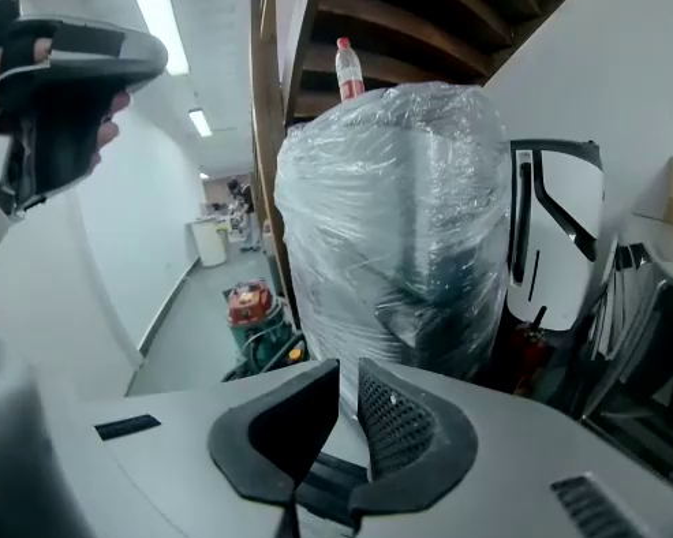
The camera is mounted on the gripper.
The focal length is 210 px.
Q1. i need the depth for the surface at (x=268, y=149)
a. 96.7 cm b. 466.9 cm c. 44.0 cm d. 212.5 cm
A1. a

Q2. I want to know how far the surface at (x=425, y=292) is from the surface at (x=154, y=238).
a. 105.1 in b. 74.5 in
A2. a

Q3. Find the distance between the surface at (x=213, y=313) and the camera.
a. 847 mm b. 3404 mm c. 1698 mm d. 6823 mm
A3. c

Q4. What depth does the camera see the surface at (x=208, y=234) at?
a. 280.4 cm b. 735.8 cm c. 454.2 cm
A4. a

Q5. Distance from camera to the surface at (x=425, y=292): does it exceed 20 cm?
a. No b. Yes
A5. b

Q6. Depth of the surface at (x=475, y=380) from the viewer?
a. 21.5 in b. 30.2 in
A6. a

